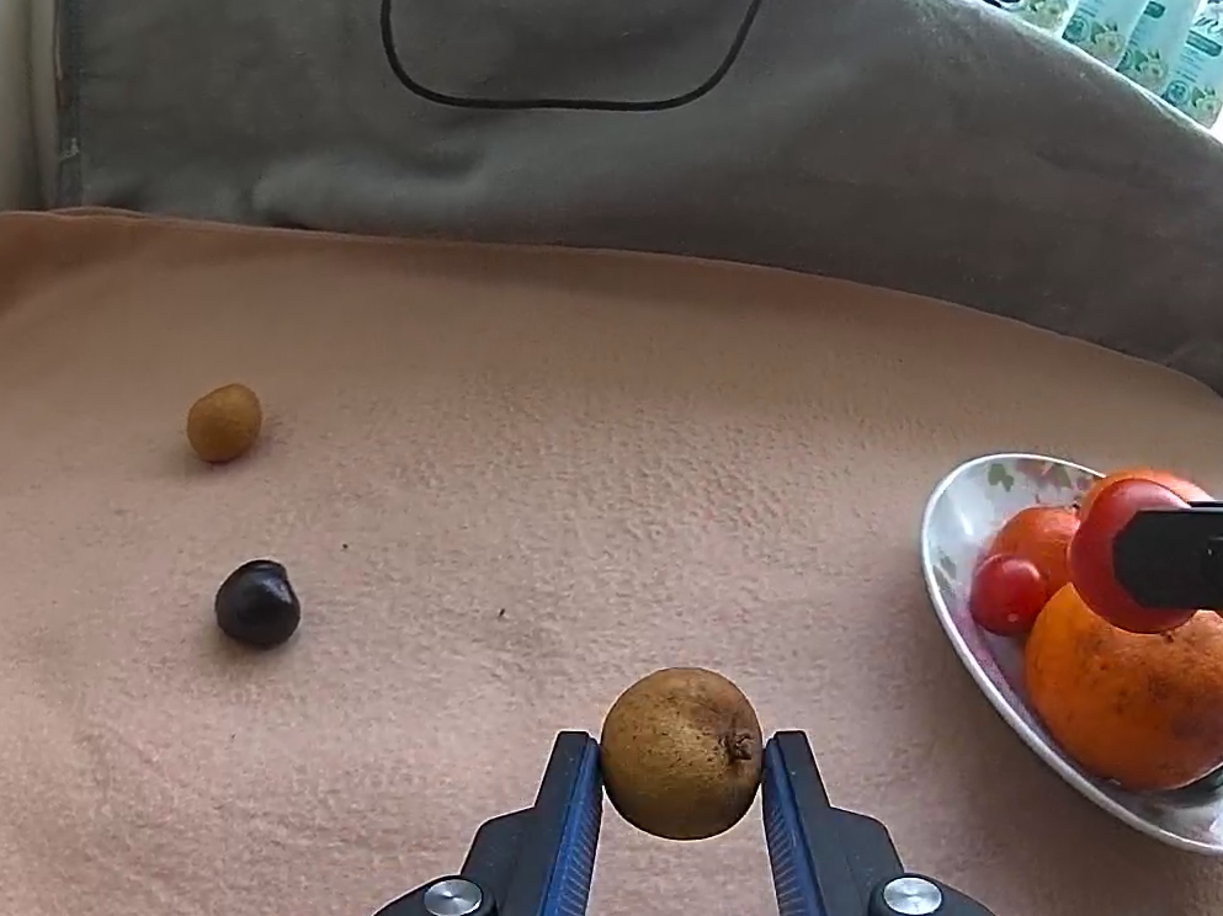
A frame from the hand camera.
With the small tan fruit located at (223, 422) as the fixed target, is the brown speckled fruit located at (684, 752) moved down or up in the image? up
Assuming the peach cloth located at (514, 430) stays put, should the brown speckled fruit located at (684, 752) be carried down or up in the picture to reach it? up
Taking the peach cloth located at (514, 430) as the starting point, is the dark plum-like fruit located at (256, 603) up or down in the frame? down
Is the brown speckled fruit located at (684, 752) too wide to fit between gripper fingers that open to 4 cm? no
